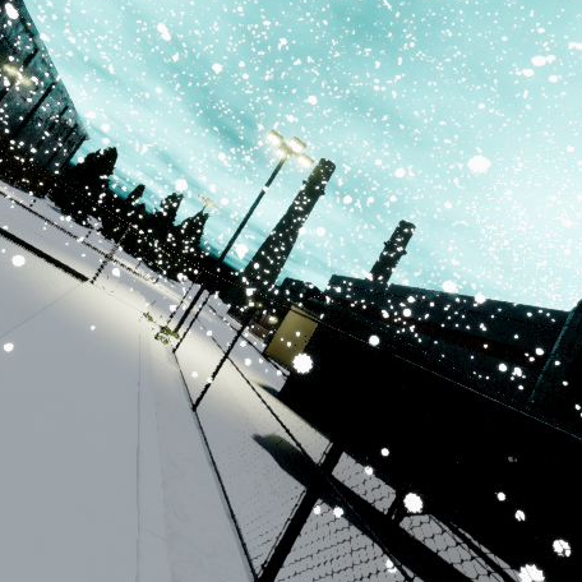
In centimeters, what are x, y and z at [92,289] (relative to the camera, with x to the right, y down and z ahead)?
(-769, -11, 1525)

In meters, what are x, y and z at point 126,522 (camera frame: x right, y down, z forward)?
(-1.65, 2.28, 4.22)

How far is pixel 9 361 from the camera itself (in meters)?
5.75

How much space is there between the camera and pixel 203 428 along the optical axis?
882 cm

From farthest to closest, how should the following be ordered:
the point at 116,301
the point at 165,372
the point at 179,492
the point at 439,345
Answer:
the point at 439,345 > the point at 116,301 > the point at 165,372 > the point at 179,492

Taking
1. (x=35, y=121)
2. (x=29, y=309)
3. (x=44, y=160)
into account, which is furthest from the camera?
(x=44, y=160)

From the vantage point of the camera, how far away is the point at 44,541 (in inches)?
132

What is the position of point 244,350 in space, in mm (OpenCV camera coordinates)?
(-3622, 4300, 31103)

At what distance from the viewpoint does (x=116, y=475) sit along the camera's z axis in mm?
4858

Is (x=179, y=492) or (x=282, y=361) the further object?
(x=282, y=361)

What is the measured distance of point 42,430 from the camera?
186 inches

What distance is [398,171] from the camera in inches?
289

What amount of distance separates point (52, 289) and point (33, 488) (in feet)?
32.4

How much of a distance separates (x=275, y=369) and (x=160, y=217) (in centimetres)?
4782

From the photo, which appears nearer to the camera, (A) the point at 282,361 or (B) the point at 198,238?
(A) the point at 282,361

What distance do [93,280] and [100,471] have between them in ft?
47.9

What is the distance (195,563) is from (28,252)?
14953 millimetres

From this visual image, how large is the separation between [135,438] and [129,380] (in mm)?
2368

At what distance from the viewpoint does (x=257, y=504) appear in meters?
6.96

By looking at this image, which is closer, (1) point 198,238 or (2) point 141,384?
(2) point 141,384

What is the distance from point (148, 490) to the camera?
4.92 metres

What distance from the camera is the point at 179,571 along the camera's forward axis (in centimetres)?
434

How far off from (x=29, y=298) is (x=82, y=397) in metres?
5.16
